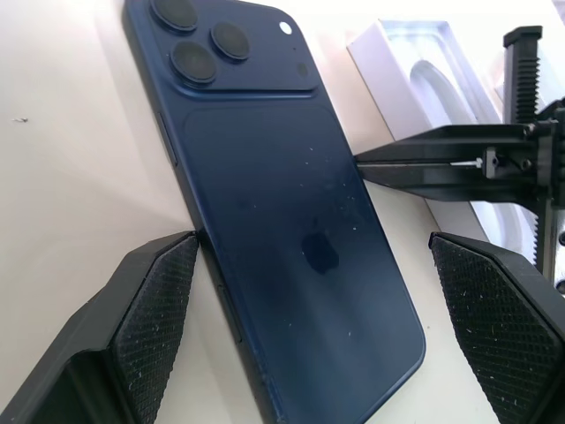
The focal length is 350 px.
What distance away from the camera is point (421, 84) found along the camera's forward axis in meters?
0.216

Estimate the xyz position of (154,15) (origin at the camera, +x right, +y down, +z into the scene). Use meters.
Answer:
(-0.040, -0.062, 0.109)

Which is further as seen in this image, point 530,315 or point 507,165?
point 507,165

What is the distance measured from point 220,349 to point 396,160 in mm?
100

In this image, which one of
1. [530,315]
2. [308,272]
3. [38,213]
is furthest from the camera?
[308,272]

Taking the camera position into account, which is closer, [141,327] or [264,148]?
[141,327]

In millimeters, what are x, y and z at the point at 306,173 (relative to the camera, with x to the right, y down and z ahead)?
(9, -15, 129)

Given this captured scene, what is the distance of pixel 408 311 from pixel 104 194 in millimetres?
119

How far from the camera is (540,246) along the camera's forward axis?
0.141 m

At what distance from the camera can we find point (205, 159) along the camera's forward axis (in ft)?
0.346

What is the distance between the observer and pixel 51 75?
9.6 centimetres

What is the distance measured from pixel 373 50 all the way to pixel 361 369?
0.152 metres

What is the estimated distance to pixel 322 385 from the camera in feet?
0.347

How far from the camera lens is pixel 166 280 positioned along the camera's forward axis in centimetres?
7.9

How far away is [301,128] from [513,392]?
0.103m

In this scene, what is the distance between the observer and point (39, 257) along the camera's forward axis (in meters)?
0.083

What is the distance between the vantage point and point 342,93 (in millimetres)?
174

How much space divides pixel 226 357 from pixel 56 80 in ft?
0.302

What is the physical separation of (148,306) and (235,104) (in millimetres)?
75

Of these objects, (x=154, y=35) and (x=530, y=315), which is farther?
(x=154, y=35)

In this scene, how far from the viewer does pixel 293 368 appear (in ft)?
0.332

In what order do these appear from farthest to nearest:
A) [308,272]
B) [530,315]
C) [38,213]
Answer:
[308,272] > [38,213] > [530,315]

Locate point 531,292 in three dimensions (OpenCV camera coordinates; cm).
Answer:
(4.6, 1.5, 6.4)
